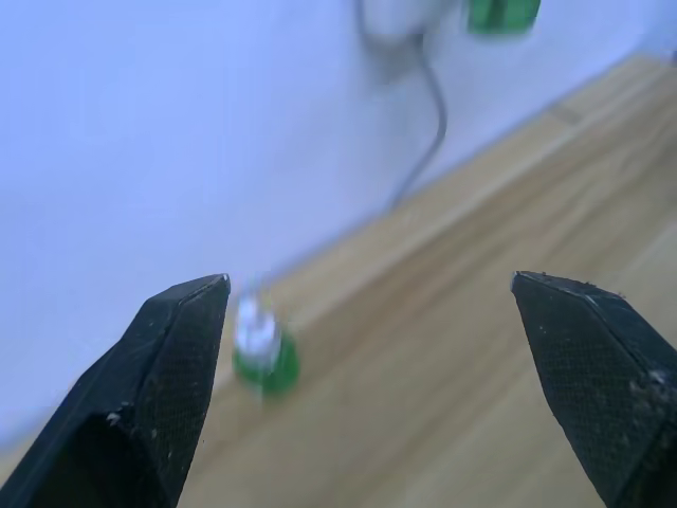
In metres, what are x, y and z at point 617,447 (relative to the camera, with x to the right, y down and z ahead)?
(0.045, 0.031, 0.066)

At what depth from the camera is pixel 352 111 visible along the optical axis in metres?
0.331

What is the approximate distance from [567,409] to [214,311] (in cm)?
7.5

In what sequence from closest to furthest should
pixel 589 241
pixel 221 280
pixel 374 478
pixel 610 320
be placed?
pixel 610 320, pixel 221 280, pixel 374 478, pixel 589 241

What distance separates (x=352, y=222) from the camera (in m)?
0.407

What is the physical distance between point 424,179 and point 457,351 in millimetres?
201

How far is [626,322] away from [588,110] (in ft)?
1.882

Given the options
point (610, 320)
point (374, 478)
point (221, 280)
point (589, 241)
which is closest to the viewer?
point (610, 320)

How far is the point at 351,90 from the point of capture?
0.320 m

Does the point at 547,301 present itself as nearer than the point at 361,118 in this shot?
Yes

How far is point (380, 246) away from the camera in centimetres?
40.8

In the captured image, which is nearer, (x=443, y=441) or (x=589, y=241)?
(x=443, y=441)

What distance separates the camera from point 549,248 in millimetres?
382

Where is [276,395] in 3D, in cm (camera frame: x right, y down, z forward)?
(-4.5, 10.2, 29.7)

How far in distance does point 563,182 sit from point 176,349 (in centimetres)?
46.5

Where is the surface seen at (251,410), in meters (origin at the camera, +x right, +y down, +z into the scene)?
(-0.064, 0.115, 0.303)

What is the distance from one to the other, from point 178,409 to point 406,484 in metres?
0.237

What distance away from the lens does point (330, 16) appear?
27.5cm

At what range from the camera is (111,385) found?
0.060 metres

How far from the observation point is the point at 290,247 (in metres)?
0.368

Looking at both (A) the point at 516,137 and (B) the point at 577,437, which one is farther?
(A) the point at 516,137

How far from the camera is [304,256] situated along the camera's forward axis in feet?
1.268

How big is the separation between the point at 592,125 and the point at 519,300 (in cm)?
51.7
